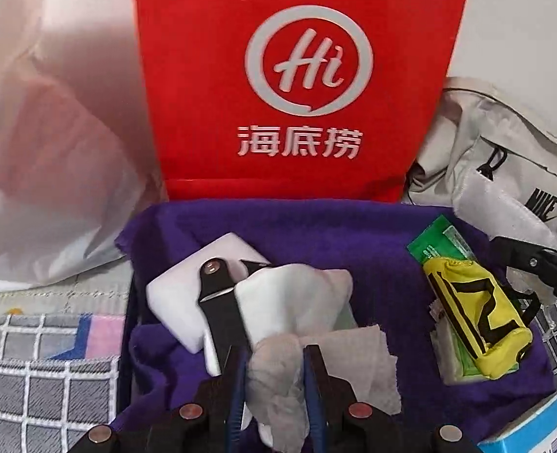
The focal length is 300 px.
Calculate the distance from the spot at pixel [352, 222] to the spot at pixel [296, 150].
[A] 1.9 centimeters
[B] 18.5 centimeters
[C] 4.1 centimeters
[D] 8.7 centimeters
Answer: D
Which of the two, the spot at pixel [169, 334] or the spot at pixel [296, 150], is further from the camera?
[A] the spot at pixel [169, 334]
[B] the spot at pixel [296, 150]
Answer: B
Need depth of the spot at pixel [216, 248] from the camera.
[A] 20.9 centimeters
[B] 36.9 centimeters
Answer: A
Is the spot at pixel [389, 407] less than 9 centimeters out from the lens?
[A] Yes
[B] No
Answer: B
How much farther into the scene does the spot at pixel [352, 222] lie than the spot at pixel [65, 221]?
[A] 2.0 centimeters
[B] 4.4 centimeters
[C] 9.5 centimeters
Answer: C
